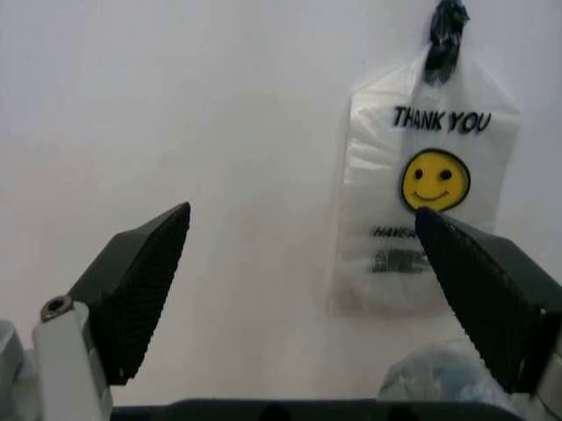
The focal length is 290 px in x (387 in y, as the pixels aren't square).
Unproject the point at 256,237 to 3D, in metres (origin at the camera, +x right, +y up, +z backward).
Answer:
(-0.038, -0.035, -0.515)

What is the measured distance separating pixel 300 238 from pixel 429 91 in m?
0.290

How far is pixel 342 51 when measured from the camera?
46.1 cm

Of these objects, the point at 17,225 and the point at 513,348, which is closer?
the point at 513,348

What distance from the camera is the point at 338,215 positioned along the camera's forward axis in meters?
0.498

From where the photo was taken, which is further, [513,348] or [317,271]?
[317,271]

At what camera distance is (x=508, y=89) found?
1.622 ft

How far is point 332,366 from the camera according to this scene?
0.583 metres

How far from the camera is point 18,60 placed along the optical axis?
432 millimetres

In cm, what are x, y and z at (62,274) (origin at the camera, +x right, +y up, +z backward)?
(-38.4, -8.4, -50.6)

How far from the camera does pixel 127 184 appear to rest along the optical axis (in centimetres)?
48.1

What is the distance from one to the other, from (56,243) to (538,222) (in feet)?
2.937

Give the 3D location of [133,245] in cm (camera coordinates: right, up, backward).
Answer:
(-4.8, -0.8, -9.4)

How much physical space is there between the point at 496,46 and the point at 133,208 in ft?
2.133

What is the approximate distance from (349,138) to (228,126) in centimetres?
19.9

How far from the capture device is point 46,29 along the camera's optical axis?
42.5 cm

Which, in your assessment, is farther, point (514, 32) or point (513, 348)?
point (514, 32)

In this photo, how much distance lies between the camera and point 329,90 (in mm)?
472

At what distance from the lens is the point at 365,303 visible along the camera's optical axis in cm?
53.6

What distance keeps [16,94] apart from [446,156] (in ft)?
2.316

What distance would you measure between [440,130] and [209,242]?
16.95 inches
